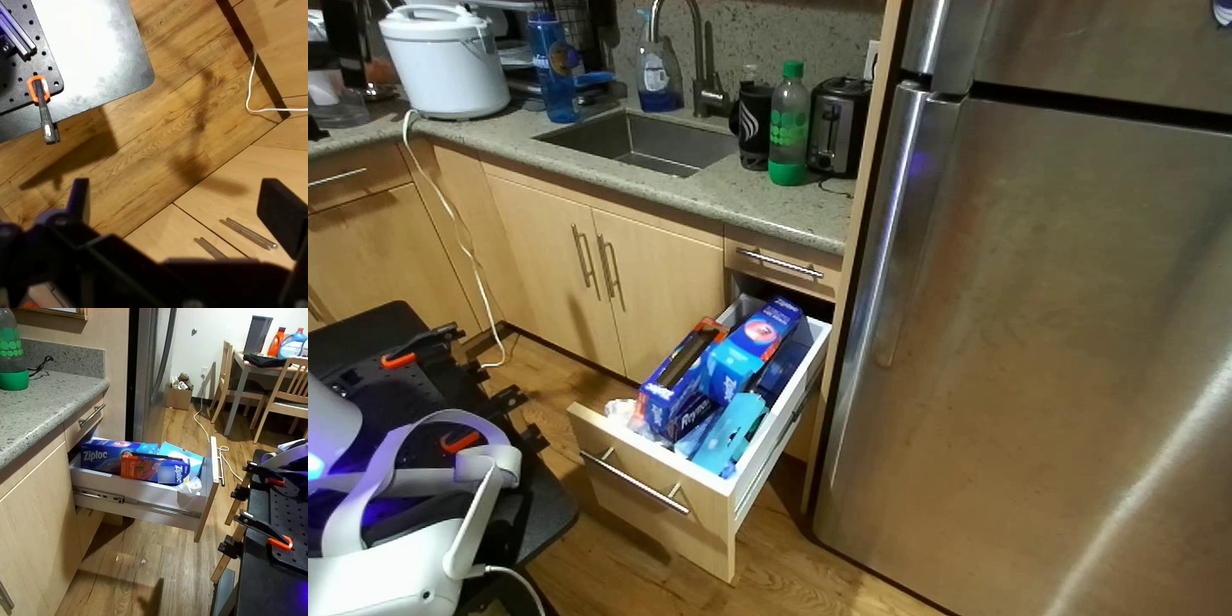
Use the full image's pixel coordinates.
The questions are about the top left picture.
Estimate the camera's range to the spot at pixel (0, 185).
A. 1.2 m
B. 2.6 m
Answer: A.
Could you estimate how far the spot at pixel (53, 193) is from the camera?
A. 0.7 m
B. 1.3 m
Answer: B.
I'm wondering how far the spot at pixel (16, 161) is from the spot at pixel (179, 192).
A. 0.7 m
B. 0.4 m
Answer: A.
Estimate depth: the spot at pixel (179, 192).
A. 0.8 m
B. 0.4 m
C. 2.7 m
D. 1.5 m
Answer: D.
